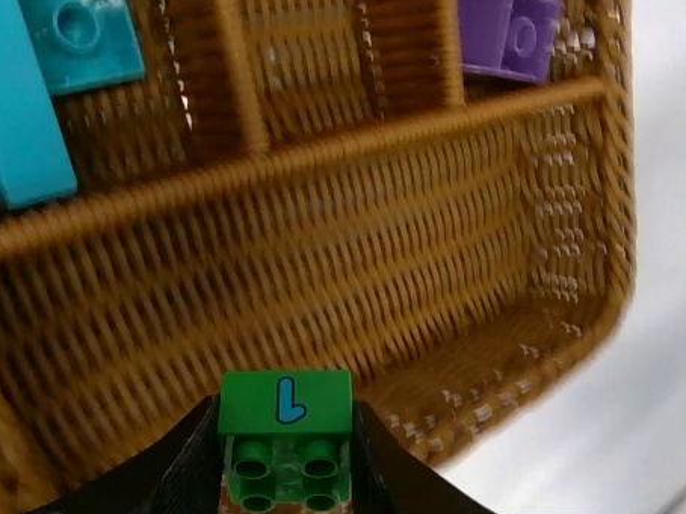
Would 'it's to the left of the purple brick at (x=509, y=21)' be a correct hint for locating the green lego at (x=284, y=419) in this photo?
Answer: yes
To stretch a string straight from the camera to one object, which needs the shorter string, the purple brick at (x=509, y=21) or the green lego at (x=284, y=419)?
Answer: the green lego
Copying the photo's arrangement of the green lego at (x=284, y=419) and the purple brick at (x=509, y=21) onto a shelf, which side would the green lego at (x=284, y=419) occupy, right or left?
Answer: left
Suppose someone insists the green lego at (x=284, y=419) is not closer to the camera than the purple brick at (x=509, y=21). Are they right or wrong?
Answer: wrong
